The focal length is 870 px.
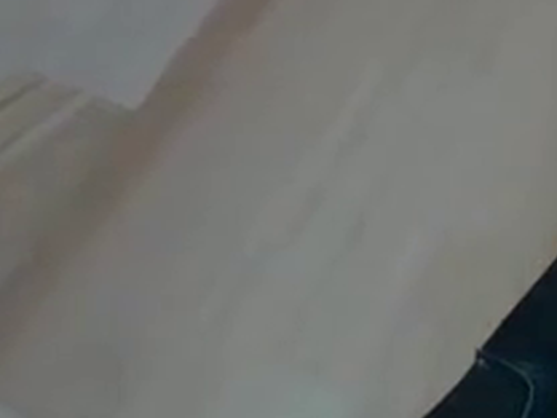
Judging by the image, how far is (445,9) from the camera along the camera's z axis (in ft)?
0.812

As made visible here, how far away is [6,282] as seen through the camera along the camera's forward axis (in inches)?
9.40

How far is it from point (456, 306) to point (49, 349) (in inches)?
3.77

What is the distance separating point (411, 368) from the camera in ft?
0.655

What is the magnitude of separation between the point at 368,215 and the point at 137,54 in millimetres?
89

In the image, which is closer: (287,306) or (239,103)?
(287,306)

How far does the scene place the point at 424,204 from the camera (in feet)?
0.718

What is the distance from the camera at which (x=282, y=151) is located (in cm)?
23.7

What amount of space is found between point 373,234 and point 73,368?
0.075 m

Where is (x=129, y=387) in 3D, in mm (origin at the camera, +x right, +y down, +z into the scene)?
(-31, 40, 216)

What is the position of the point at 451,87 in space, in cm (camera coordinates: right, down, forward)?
(4.7, -3.3, 23.4)

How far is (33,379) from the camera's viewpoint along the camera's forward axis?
0.224 m

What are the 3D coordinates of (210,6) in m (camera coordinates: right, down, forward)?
(-0.019, -0.061, 0.270)

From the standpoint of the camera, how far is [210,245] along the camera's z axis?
229 mm

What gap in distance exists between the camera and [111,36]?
27.2cm

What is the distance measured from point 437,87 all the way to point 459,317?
0.068m

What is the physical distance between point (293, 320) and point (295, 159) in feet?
0.147

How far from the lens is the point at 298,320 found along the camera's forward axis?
21.3 centimetres

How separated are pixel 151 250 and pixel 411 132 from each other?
0.234 feet
